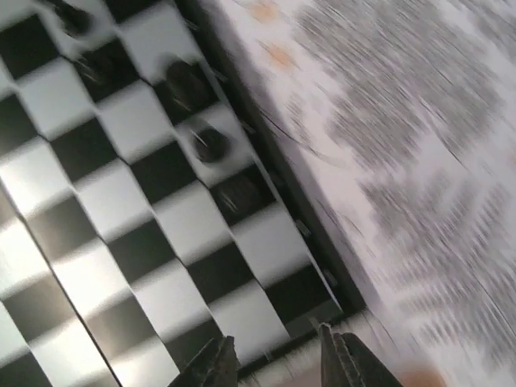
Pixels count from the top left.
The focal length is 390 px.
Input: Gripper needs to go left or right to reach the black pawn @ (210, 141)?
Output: left
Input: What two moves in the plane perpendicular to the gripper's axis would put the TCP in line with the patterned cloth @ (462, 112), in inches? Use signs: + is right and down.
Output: [4.1, -1.2]
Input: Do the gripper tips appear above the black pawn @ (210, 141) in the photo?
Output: No.
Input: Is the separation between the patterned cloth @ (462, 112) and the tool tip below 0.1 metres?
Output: No.
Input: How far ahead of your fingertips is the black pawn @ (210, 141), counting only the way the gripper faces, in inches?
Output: 5.3
